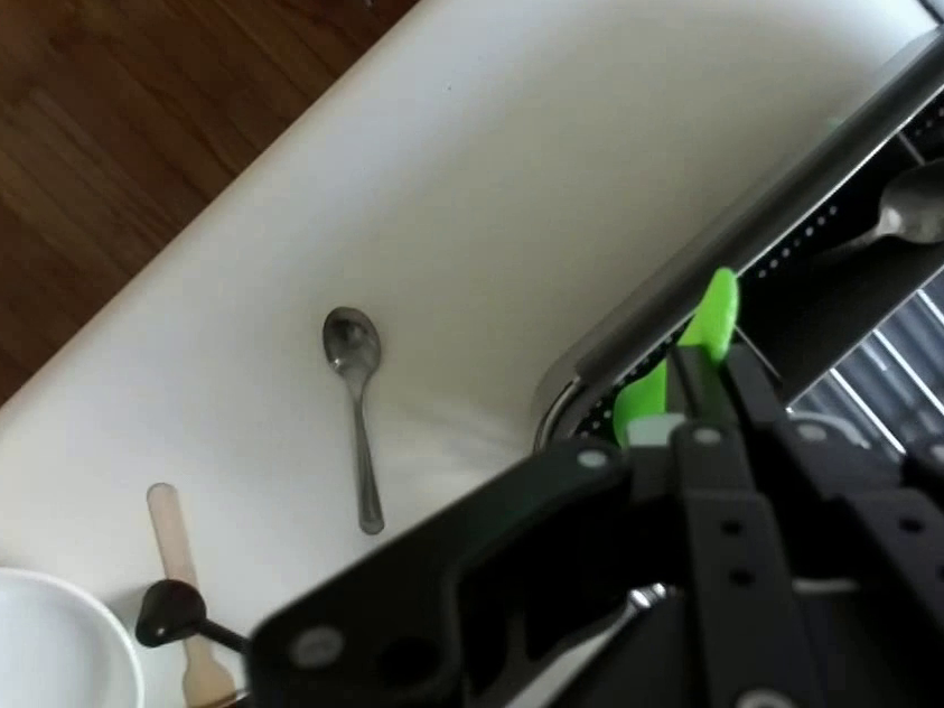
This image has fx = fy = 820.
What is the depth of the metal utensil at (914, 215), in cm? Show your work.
Real size ≈ 3.0 cm
Opposite edges: (902, 173), (923, 243)
Apparent size = √((923 - 902)² + (243 - 173)²) = 73 px
Depth = focal length × real size / apparent size = 820 × 3.0 / 73 = 33.7 cm
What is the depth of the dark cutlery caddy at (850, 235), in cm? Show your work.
Real size ≈ 6.8 cm
Opposite edges: (790, 167), (907, 298)
Apparent size = √((907 - 790)² + (298 - 167)²) = 176 px
Depth = focal length × real size / apparent size = 820 × 6.8 / 176 = 31.7 cm
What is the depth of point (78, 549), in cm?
45.2
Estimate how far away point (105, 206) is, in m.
1.331
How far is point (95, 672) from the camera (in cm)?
45.0
